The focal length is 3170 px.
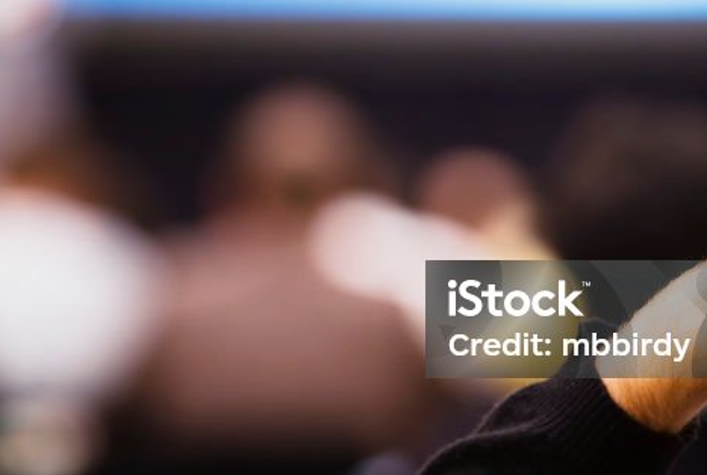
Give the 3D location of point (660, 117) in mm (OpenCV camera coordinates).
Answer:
(348, -136, 3599)

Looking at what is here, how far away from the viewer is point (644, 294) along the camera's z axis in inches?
84.3

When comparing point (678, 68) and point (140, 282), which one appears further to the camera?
point (678, 68)

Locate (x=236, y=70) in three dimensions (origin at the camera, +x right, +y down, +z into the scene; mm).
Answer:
(-428, -615, 11628)

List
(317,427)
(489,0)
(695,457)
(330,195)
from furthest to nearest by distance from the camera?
(489,0) > (330,195) > (317,427) > (695,457)

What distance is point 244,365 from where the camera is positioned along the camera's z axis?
244 inches

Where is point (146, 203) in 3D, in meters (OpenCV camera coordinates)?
(-0.77, -0.13, 11.83)

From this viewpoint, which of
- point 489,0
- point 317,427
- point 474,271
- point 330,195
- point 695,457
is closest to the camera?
point 474,271

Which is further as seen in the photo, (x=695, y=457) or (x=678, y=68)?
(x=678, y=68)

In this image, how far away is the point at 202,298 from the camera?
6430 mm

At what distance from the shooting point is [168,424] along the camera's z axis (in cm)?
622

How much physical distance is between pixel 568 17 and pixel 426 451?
268 inches

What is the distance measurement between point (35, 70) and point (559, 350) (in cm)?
954

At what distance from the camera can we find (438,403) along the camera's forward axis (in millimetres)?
6002

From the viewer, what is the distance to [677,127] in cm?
347

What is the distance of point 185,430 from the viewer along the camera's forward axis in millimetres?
6163

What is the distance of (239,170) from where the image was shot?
23.9 ft

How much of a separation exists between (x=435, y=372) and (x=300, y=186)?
15.1 feet

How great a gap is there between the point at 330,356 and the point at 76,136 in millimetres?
5185

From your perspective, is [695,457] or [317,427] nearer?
[695,457]

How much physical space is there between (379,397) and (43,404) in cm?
110

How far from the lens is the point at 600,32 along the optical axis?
10939mm

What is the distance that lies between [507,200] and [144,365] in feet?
12.4
